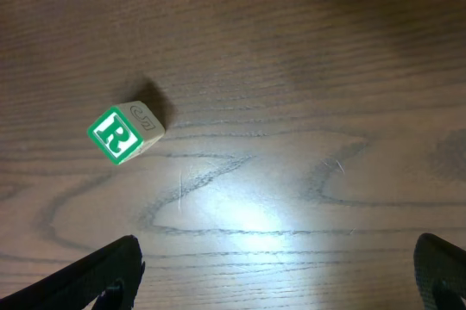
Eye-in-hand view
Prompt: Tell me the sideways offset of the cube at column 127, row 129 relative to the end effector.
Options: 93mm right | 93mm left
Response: 93mm left

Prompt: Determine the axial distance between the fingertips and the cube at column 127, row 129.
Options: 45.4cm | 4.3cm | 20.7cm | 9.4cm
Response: 9.4cm

